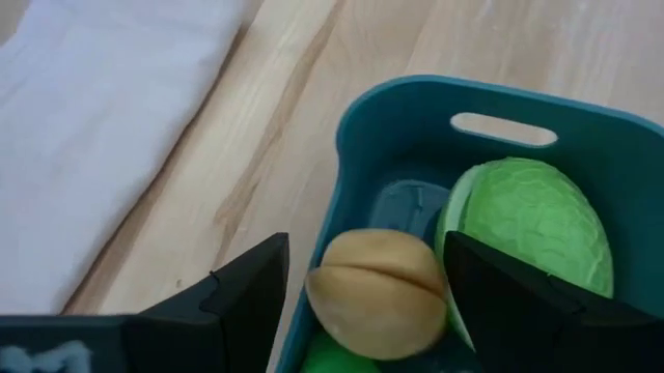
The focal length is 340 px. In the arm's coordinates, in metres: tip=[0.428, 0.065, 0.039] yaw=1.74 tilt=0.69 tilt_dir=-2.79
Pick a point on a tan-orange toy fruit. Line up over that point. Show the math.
Tan-orange toy fruit: at (375, 286)
Where the gripper would land: (366, 245)
Gap right in the image ≈ 0.003 m
Gap up in the image ≈ -0.013 m
Image right, in the arm's axes = (cos(yaw), sin(yaw)) = (cos(1.74), sin(1.74)) = (-0.168, 0.986)
Image up, in the arm's axes = (-sin(yaw), cos(yaw)) = (-0.986, -0.168)
Move = gap right × image right + gap up × image up = 0.003 × (-0.168, 0.986) + (-0.013) × (-0.986, -0.168) = (0.012, 0.005) m
New position = tip + move = (0.428, 0.065) + (0.012, 0.005) = (0.440, 0.070) m
Distance to move = √(0.012² + 0.005²) = 0.013 m
Already lined up (within 0.02 m)? 0.013 < 0.02, so yes
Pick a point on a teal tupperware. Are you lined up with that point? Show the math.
Teal tupperware: at (407, 154)
Where the gripper would land: (366, 245)
Gap right in the image ≈ 0.017 m
Gap up in the image ≈ 0.041 m
Image right, in the arm's axes = (cos(yaw), sin(yaw)) = (cos(1.74), sin(1.74)) = (-0.168, 0.986)
Image up, in the arm's axes = (-sin(yaw), cos(yaw)) = (-0.986, -0.168)
Move = gap right × image right + gap up × image up = 0.017 × (-0.168, 0.986) + 0.041 × (-0.986, -0.168) = (-0.043, 0.010) m
New position = tip + move = (0.428, 0.065) + (-0.043, 0.010) = (0.385, 0.075) m
Distance to move = √((-0.043)² + 0.010²) = 0.044 m
Lined up (within 0.02 m)? 0.044 ≥ 0.02, so no
